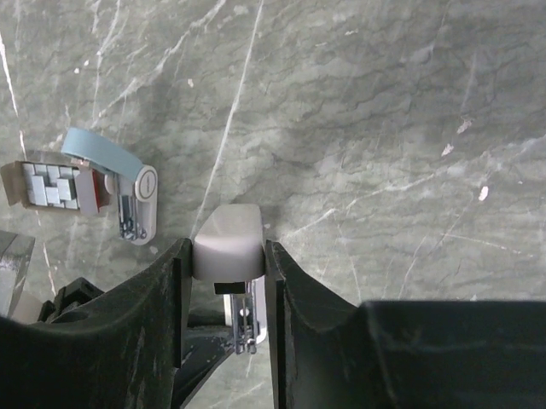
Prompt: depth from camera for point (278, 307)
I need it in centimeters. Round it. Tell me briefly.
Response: About 9cm from the camera.

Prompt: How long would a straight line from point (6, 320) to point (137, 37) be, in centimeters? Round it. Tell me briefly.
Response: 25cm

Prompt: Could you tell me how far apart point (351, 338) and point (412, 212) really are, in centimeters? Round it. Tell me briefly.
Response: It comes to 20cm.

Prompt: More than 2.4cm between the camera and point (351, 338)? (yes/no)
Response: yes

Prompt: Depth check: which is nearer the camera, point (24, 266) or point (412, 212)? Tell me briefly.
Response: I'd say point (24, 266).

